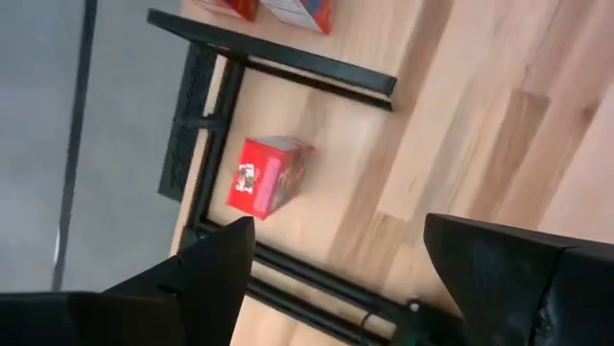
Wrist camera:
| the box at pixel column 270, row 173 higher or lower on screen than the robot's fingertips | Higher. |
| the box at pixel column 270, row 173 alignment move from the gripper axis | Left: 0.05m and down: 0.05m. |
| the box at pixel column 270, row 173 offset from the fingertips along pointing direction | 0.19m. |
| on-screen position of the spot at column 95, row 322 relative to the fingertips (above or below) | Below. |
